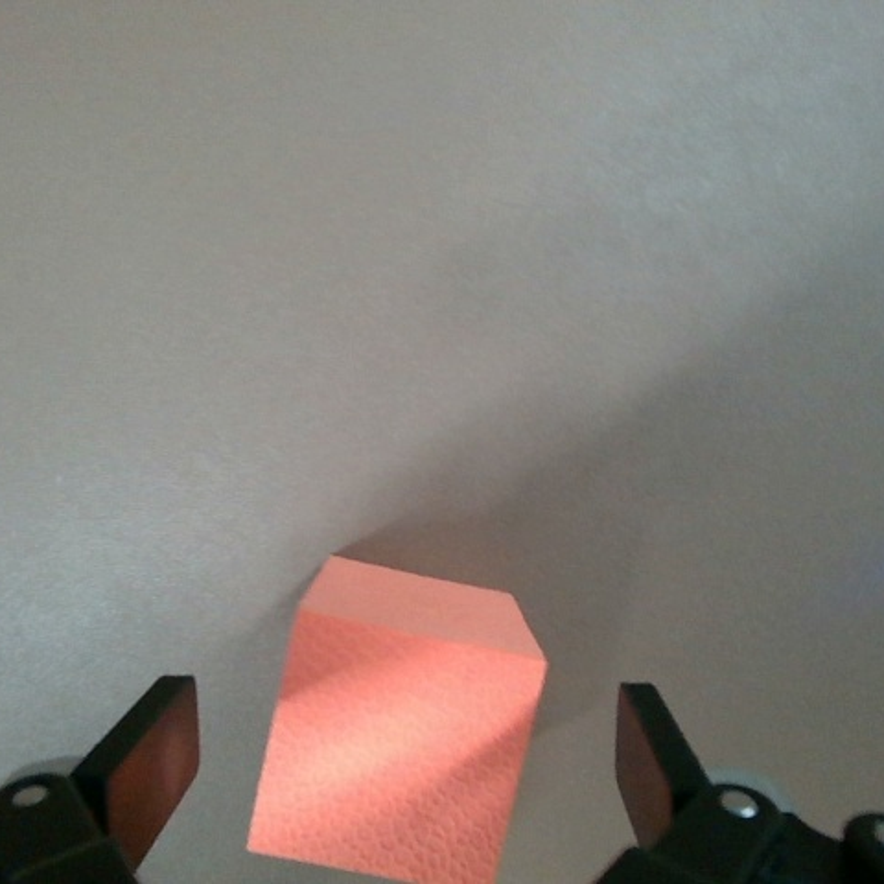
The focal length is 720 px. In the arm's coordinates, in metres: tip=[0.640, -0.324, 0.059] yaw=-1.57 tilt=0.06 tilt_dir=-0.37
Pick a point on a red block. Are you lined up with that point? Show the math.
Red block: at (409, 682)
Spot straight below the gripper: (408, 715)
Error right in the picture: about 0.001 m
Error up in the picture: about 0.008 m
Picture right, in the arm's axes = (cos(yaw), sin(yaw)) = (cos(-1.57), sin(-1.57)) = (0.001, -1.000)
Picture up, in the arm's axes = (-sin(yaw), cos(yaw)) = (1.000, 0.001)
Move = error right * picture right + error up * picture up = 0.001 * (0.001, -1.000) + 0.008 * (1.000, 0.001) = (0.008, -0.001) m
Target = tip + move = (0.640, -0.324) + (0.008, -0.001) = (0.648, -0.325) m
Distance to move = sqrt(0.008^2 + (-0.001)^2) = 0.008 m
Lined up (within 0.02 m)? 0.008 < 0.02, so yes
